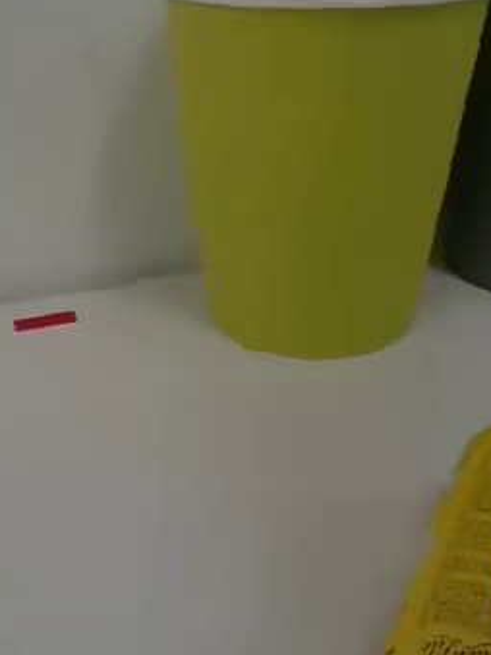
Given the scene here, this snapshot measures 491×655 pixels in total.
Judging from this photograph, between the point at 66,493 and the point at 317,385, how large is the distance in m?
0.178

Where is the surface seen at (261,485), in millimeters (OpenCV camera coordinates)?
(9, 87, 412)

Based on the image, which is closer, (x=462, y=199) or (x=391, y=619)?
(x=391, y=619)

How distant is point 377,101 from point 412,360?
0.183 meters

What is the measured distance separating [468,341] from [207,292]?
0.629 ft

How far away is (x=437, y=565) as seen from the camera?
29.3 cm

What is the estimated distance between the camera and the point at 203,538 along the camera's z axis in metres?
0.376

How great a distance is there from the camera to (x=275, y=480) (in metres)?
0.415

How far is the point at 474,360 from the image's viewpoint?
0.523 m

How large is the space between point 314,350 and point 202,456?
12.7 cm

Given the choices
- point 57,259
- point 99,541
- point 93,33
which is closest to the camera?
point 99,541

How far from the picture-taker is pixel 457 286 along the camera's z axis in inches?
24.46

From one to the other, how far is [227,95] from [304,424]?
19.7cm

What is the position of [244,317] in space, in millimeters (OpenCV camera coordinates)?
(-1, -6, 527)

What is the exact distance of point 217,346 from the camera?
0.541 meters

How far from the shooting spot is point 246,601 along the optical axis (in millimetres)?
341

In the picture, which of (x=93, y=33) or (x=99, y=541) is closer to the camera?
(x=99, y=541)

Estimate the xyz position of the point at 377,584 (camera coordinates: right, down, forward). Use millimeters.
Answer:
(61, 119, 348)

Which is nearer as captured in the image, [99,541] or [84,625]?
[84,625]

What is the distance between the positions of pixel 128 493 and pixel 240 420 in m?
0.091

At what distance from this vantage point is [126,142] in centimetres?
57.3

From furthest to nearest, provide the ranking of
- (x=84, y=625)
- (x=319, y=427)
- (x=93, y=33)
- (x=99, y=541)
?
(x=93, y=33) → (x=319, y=427) → (x=99, y=541) → (x=84, y=625)

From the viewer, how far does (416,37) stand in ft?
1.334
